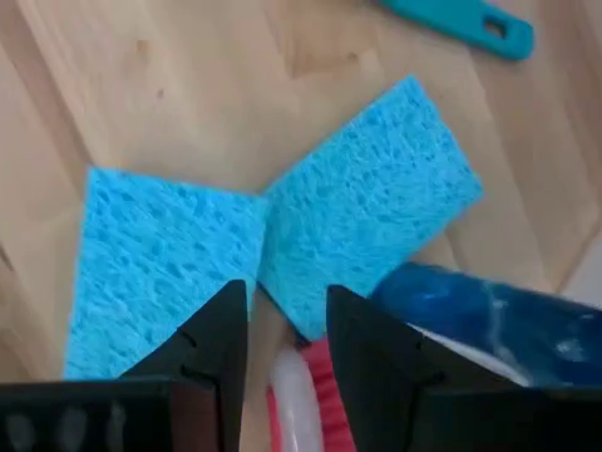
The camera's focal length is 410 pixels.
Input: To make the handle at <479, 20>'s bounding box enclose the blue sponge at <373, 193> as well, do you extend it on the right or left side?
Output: left
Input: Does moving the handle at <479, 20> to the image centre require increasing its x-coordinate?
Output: no
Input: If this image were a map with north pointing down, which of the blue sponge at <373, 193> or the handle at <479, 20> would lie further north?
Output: the blue sponge
